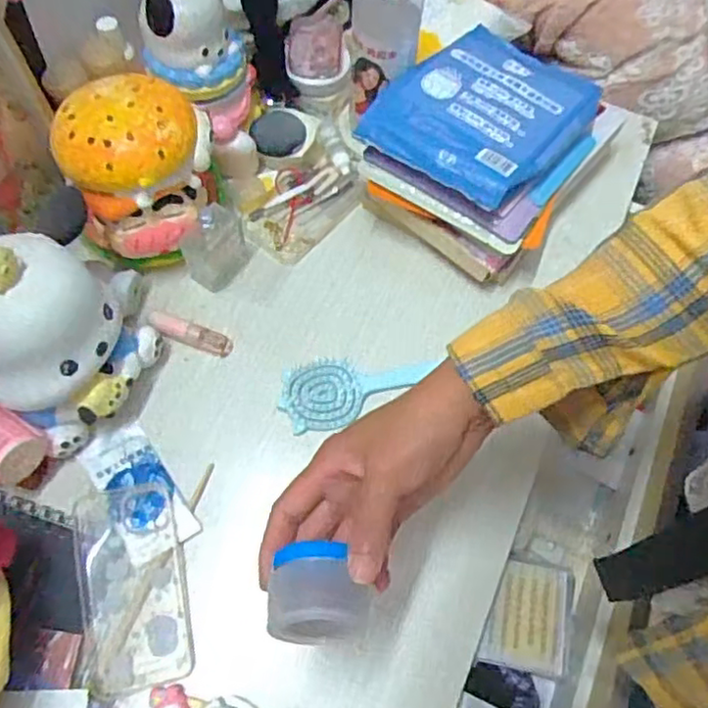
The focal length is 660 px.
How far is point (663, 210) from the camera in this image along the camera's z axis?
342 mm

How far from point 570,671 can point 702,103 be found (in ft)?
2.191

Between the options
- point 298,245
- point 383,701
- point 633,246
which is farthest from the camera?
point 298,245

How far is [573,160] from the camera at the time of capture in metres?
0.627

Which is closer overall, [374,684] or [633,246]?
[633,246]

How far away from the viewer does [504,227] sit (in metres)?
0.584

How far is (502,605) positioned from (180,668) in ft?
0.985

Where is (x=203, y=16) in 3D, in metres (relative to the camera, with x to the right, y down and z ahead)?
(-0.142, -0.317, 0.615)

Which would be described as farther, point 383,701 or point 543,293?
point 383,701

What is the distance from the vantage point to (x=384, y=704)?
50.6cm

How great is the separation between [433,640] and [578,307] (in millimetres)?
314

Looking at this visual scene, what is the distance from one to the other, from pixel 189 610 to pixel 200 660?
3.8 centimetres

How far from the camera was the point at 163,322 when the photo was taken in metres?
0.609

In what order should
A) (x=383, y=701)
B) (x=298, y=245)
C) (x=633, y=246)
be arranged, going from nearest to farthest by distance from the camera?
(x=633, y=246)
(x=383, y=701)
(x=298, y=245)

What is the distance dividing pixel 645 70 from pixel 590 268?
52.5 cm

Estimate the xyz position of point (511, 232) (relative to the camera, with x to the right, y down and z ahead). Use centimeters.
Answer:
(14.2, -10.9, 58.7)

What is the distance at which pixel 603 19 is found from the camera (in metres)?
0.713

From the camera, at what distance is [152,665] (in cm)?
50.7

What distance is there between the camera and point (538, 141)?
0.586m

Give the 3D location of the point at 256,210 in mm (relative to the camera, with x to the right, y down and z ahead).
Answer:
(-99, -146, 665)

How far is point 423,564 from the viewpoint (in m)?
0.548

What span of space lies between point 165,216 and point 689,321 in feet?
1.441
